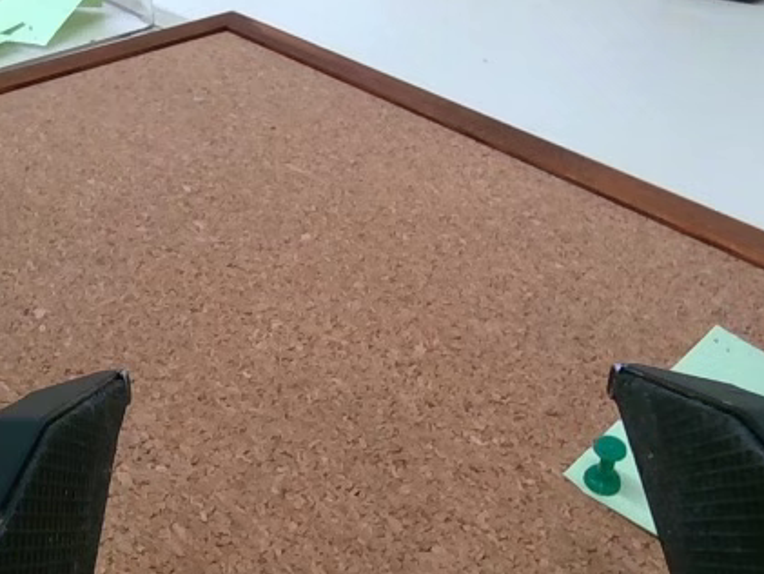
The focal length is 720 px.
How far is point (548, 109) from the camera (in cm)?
32.8
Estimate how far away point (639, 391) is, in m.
0.092
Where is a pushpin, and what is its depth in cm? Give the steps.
Location: (601, 476)
Opposite edges: (599, 495), (611, 436)
Size in the image = sqrt((611 - 599)**2 + (495 - 436)**2) = 60 px
Physical size ~ 1.4 cm
Depth = focal length * physical size / size in the image = 720 * 1.4 / 60 = 16.8 cm
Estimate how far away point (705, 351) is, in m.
0.197
